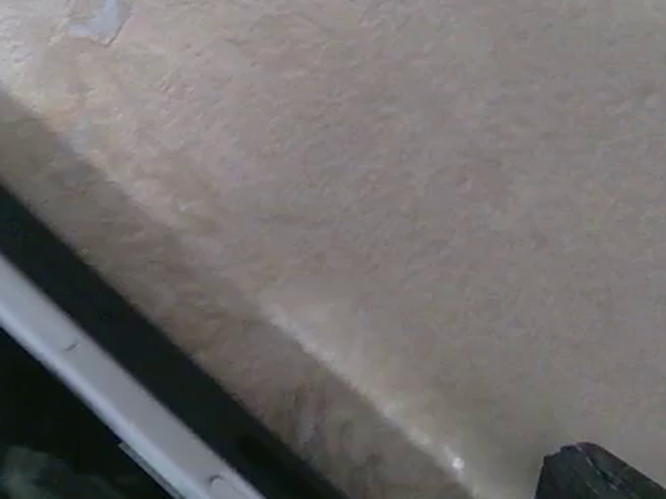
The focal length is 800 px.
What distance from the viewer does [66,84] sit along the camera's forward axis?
11.0cm

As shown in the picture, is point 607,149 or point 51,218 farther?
point 51,218

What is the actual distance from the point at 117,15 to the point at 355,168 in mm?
39

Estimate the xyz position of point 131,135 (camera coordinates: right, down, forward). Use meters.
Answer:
(-0.028, -0.016, 0.109)

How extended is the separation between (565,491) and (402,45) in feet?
0.180

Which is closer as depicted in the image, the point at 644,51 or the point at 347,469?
the point at 644,51

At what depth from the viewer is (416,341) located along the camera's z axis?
0.103m

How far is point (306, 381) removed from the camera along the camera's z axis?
0.108 metres

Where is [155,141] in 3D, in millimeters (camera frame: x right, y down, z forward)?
(-24, -15, 108)

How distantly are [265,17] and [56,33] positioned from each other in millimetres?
32

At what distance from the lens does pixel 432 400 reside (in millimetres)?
104

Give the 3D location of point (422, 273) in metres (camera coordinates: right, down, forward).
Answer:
(0.011, 0.003, 0.101)

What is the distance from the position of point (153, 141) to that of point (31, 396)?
3.8 centimetres

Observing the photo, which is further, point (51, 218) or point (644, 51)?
point (51, 218)

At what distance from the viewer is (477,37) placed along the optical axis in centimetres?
9.3

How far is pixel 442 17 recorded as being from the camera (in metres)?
0.094

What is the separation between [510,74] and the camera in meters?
0.093

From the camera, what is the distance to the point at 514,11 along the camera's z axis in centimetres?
9.1

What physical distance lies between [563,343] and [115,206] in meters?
0.062

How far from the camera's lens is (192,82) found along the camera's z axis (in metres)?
0.104
